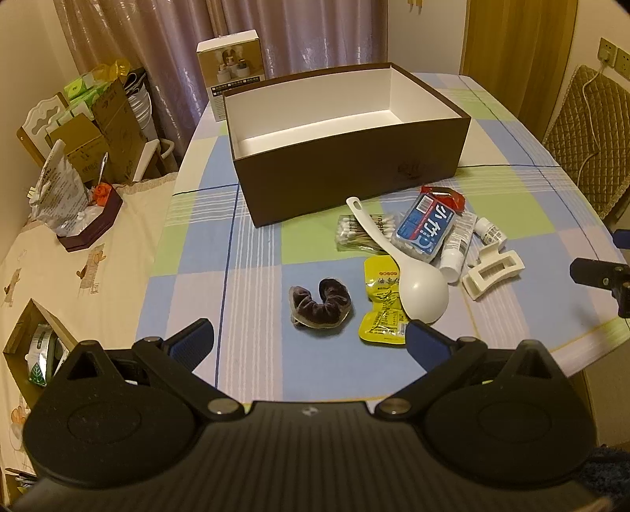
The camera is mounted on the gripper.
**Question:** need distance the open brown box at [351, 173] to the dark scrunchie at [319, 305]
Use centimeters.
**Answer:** Roughly 18.7 cm.

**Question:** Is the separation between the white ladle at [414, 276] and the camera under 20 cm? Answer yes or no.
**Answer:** no

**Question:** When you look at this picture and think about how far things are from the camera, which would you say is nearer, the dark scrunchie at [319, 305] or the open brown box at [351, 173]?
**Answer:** The dark scrunchie is in front.

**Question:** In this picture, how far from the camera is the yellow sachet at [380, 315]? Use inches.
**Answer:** It's about 11.8 in away.

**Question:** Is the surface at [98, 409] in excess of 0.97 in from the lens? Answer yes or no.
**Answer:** yes

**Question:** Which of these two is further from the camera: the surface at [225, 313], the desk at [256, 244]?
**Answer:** The desk at [256, 244] is farther.

